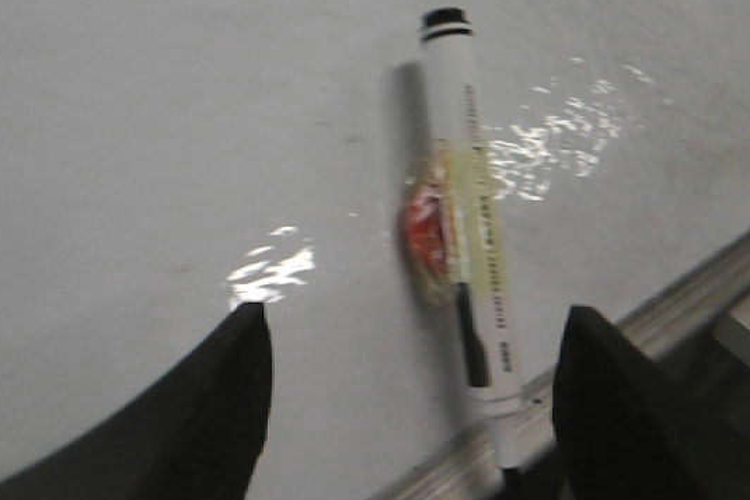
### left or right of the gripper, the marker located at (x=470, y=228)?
right

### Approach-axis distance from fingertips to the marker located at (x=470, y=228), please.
7.2 cm

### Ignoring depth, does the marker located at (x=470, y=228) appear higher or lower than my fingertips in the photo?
higher

